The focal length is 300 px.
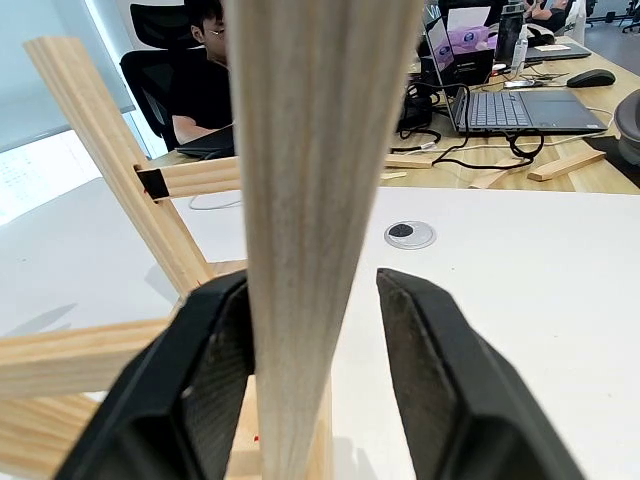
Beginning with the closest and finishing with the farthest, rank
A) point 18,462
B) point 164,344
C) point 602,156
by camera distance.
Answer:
point 164,344
point 18,462
point 602,156

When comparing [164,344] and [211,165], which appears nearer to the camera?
[164,344]

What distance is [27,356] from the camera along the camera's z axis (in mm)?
111

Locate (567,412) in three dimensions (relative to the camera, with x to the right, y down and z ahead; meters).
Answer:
(0.142, 0.089, 0.172)

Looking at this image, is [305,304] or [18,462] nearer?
[305,304]

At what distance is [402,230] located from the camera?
0.330m

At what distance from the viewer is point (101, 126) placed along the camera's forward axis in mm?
186

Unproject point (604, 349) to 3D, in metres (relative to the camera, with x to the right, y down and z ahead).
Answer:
(0.186, 0.060, 0.196)

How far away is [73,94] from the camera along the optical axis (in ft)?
0.560

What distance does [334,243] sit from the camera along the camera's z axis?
0.199 ft

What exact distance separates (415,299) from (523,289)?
0.727 ft

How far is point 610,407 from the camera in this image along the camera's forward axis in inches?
6.69

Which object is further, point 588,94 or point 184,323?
point 588,94

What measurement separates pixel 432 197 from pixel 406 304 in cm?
33.5

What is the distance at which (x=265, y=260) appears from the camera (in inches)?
2.49

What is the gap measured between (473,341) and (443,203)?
33.2 cm

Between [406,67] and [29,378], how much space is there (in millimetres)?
159

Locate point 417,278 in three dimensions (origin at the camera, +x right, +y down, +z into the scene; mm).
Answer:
(27, 6, 84)

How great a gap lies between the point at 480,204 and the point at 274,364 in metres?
0.343

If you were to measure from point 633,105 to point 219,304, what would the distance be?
605 millimetres

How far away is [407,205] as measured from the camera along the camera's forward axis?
368 millimetres

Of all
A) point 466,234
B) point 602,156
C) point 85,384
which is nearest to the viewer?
point 85,384

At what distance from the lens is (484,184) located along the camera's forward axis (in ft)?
1.268
